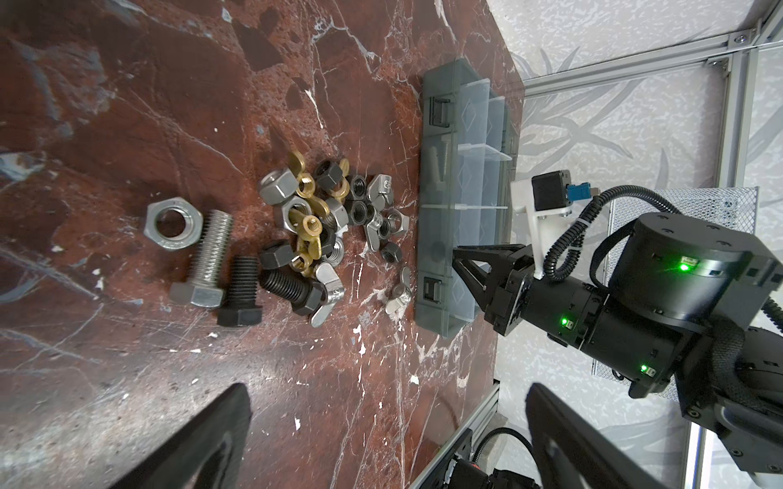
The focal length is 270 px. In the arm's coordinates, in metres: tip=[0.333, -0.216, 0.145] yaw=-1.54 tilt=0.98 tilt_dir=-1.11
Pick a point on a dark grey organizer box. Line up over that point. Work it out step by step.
Dark grey organizer box: at (449, 212)
Going straight down, the gripper lands at: (239, 323)
Offset right in the picture ≈ 0.223 m
Offset up in the picture ≈ 0.057 m
Picture right, in the arm's axes = (cos(yaw), sin(yaw)) = (cos(-1.54), sin(-1.54)) = (0.031, -1.000)
Picture up, in the arm's axes = (-sin(yaw), cos(yaw)) = (1.000, 0.031)
Move = offset right × picture right + offset up × picture up = 0.223 × (0.031, -1.000) + 0.057 × (1.000, 0.031) = (0.064, -0.221) m
Goal = tip + move = (0.333, -0.216) + (0.064, -0.221) = (0.397, -0.437) m
Length of the move = √(0.064² + (-0.221)²) = 0.230 m
Lined up already (within 0.02 m)? 0.230 ≥ 0.02, so no
